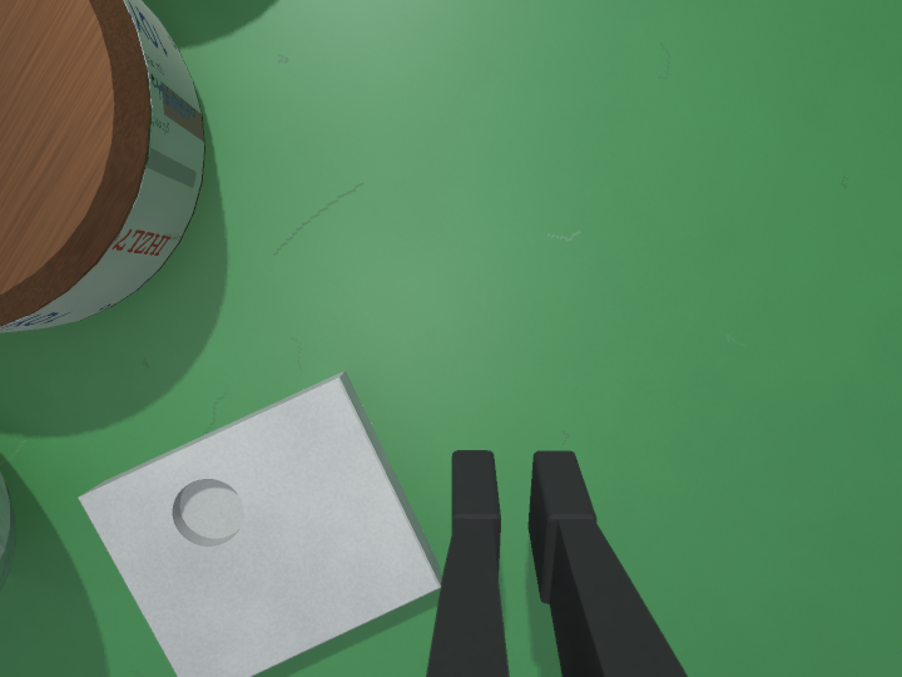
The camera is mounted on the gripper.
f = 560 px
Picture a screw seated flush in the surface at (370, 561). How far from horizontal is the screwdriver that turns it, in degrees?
90
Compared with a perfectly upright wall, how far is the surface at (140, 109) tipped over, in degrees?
45
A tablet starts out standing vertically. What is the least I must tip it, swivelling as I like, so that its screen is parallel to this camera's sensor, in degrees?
84
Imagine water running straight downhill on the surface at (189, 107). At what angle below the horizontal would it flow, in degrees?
90
